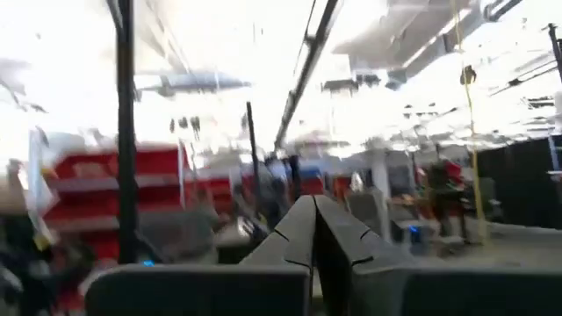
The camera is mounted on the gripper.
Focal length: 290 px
estimated depth of the point at (351,59) (feet): 12.6
the point at (371,218) vs the point at (283,245) nearer: point at (283,245)
nearer of the point at (82,15) and the point at (430,229): point at (82,15)
